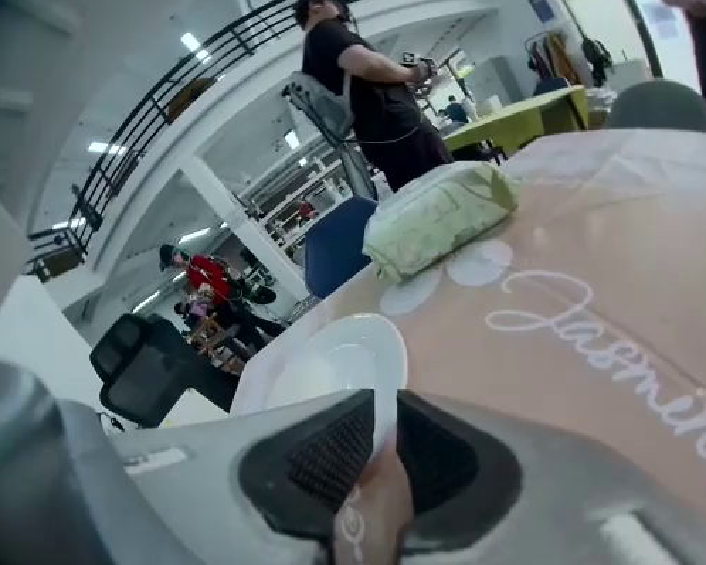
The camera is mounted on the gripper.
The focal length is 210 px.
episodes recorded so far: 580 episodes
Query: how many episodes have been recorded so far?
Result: 580 episodes have been recorded so far.
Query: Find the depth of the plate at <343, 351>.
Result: 185mm
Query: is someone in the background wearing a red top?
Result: yes, on the left side
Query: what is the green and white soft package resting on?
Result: the table with the pinkish cover
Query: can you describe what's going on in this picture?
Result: a gripper is over a table with a pinkish cover, a white plate and a green package, while people stand around a big workspace with a railed upper level behind it.
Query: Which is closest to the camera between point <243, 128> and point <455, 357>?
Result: point <455, 357>
